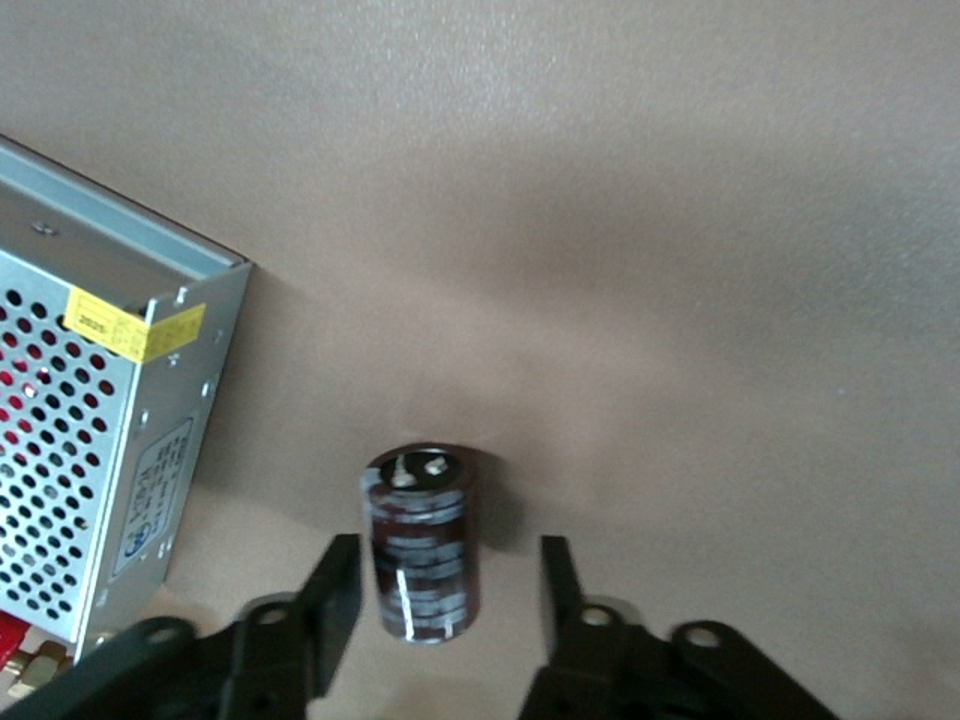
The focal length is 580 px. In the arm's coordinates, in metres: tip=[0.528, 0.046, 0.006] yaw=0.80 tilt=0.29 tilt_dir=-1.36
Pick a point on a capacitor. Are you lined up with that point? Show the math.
Capacitor: pixel (423, 543)
Where the gripper would land: (448, 586)
Gap right in the picture ≈ -0.002 m
Gap up in the picture ≈ 0.024 m
Picture right, in the arm's axes = (cos(yaw), sin(yaw)) = (cos(0.80), sin(0.80)) = (0.697, 0.717)
Picture up, in the arm's axes = (-sin(yaw), cos(yaw)) = (-0.717, 0.697)
Move = gap right · picture right + gap up · picture up = -0.002 · (0.697, 0.717) + 0.024 · (-0.717, 0.697) = (-0.019, 0.015) m
Target = tip + move = (0.528, 0.046) + (-0.019, 0.015) = (0.509, 0.061) m
Length of the move = √((-0.019)² + 0.015²) = 0.024 m
Lined up (within 0.02 m)? 0.024 ≥ 0.02, so no
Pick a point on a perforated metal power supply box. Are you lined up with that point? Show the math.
Perforated metal power supply box: pixel (90, 435)
Where the gripper would land: (448, 586)
Gap right in the picture ≈ -0.078 m
Gap up in the picture ≈ 0.053 m
Picture right, in the arm's axes = (cos(yaw), sin(yaw)) = (cos(0.80), sin(0.80)) = (0.697, 0.717)
Picture up, in the arm's axes = (-sin(yaw), cos(yaw)) = (-0.717, 0.697)
Move = gap right · picture right + gap up · picture up = -0.078 · (0.697, 0.717) + 0.053 · (-0.717, 0.697) = (-0.092, -0.019) m
Target = tip + move = (0.528, 0.046) + (-0.092, -0.019) = (0.436, 0.027) m
Length of the move = √((-0.092)² + (-0.019)²) = 0.094 m
Lined up (within 0.02 m)? 0.094 ≥ 0.02, so no
